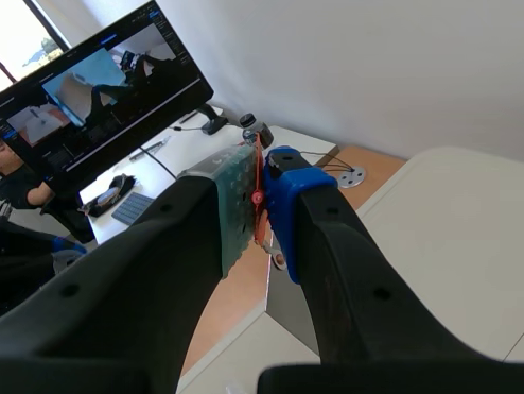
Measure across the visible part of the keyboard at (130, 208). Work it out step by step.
Real size ≈ 11.4 cm
Endpoints: (119, 220), (144, 195)
Size in pixels = √((144 - 119)² + (220 - 195)²) = 35 px
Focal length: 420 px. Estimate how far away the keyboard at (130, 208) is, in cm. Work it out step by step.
Distance from the camera = focal length · real size / size in pixels = 420 · 11.4 / 35 = 136.8 cm
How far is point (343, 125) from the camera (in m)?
1.13
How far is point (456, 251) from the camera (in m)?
0.47
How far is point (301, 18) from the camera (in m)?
0.96
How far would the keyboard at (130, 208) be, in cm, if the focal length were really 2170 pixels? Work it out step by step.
Distance from the camera = focal length · real size / size in pixels = 2170 · 11.4 / 35 = 706.8 cm
